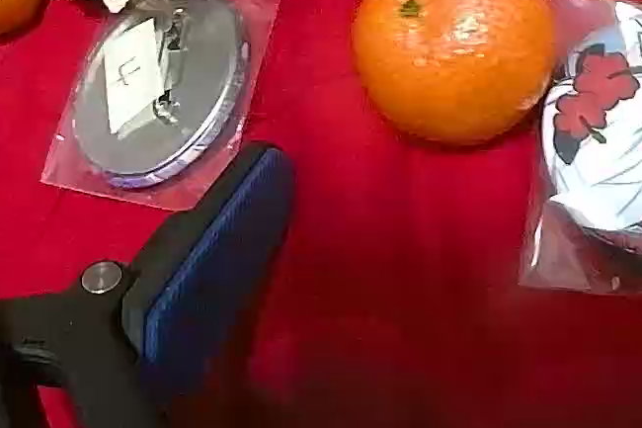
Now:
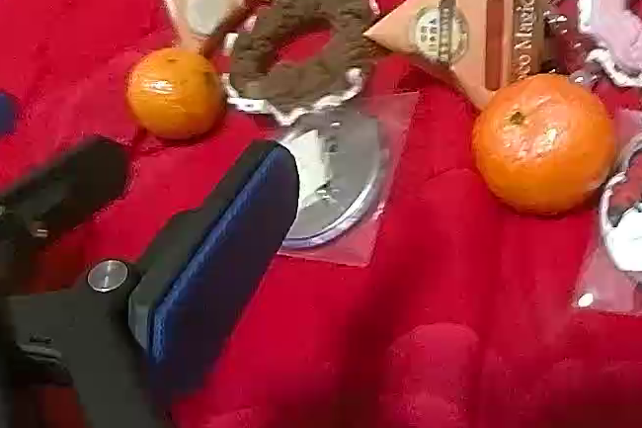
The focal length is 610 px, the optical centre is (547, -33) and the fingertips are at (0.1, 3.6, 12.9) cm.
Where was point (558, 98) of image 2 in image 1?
out of view
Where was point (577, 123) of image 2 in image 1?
[500, 14]
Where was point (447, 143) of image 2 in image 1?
[329, 39]
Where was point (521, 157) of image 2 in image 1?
[420, 63]
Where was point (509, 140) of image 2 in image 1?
[402, 40]
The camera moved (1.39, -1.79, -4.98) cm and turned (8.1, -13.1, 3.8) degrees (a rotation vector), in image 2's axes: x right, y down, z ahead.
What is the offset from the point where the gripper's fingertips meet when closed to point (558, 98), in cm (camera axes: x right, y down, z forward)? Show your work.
Match in image 1: out of view, so can't triangulate
Depth ≈ 15.8 cm
Right of the camera = (x - centre x) · depth / focal length = (558 - 547) · 15.8 / 610 = 0.3 cm
Down from the camera = (y - centre y) · depth / focal length = (98 - (-33)) · 15.8 / 610 = 3.4 cm
From the fingertips = (right, down, depth) - fingertips = (0.3, 3.4, 15.8) - (0.1, 3.6, 12.9) = (0.2, -0.2, 2.9) cm
Between the fingers? no
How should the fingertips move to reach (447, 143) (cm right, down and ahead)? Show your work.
Match in image 1: (329, 39)
Lens distortion: too large to triangulate
Depth ≈ 17.9 cm
Right of the camera ≈ -3.0 cm
Down from the camera ≈ 5.4 cm
From the fingertips = (right, down, depth) - fingertips = (-3.0, 5.4, 17.9) - (0.1, 3.6, 12.9) = (-3.1, 1.8, 5.0) cm
Between the fingers? no
